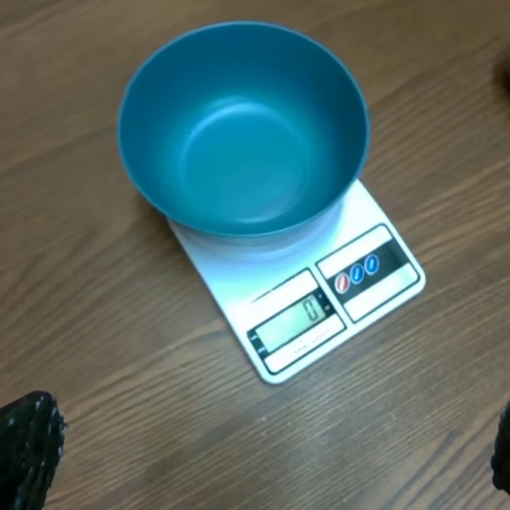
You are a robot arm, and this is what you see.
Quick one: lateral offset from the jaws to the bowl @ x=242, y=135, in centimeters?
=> left by 4
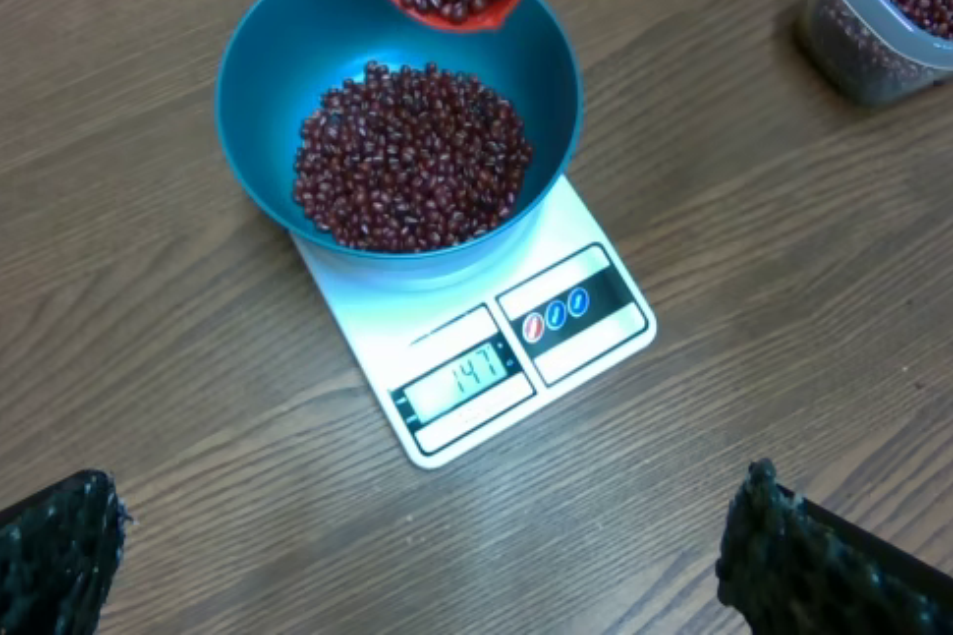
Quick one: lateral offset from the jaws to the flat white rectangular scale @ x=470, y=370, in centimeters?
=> right by 2
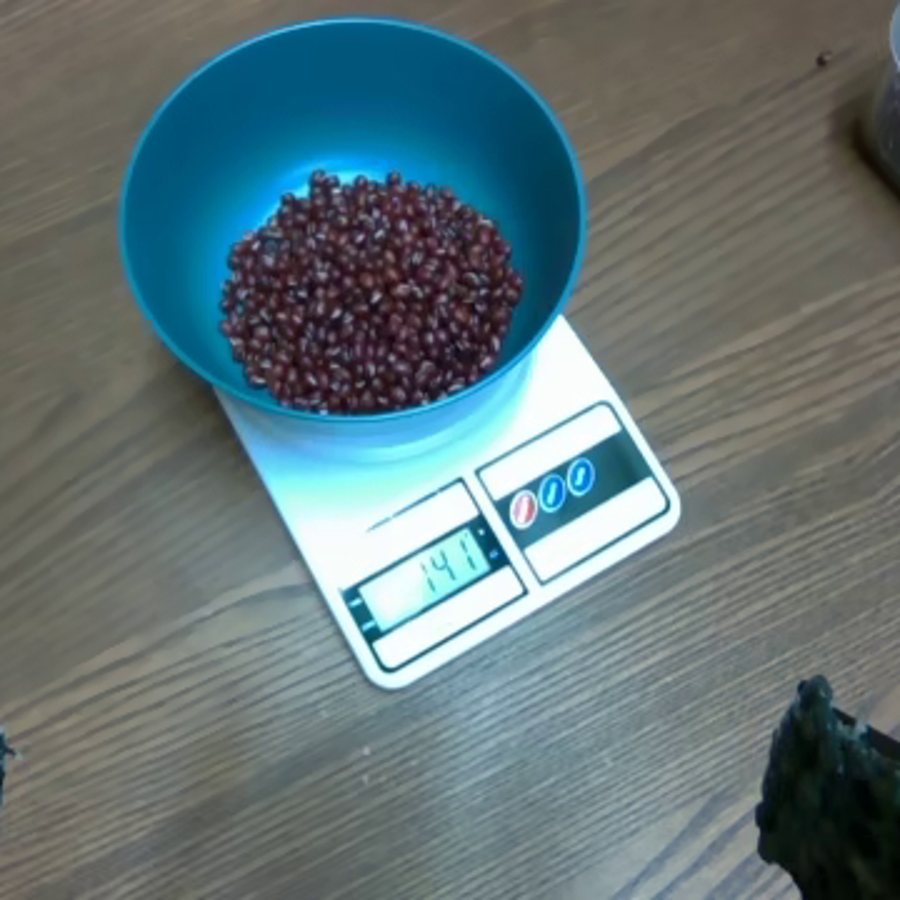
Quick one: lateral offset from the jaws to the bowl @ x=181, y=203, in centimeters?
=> left by 9
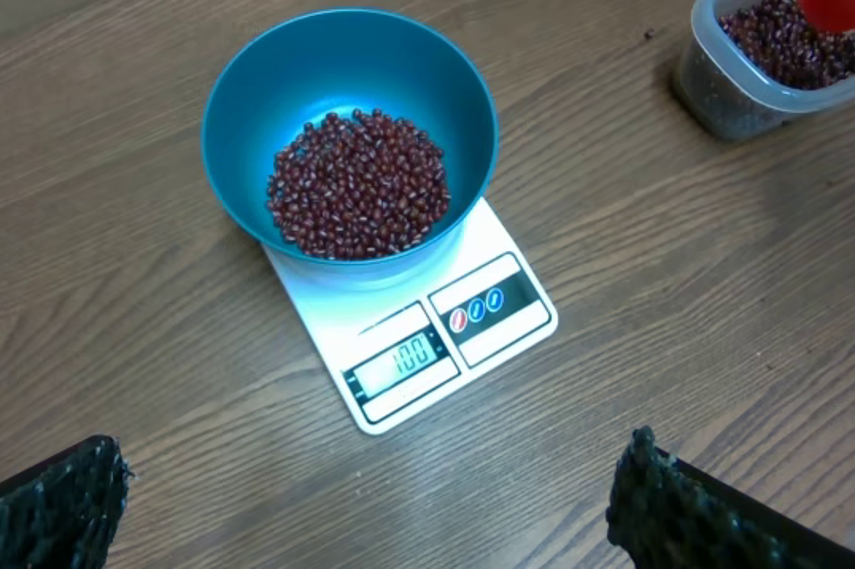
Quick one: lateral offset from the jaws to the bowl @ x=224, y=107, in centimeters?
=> left by 9
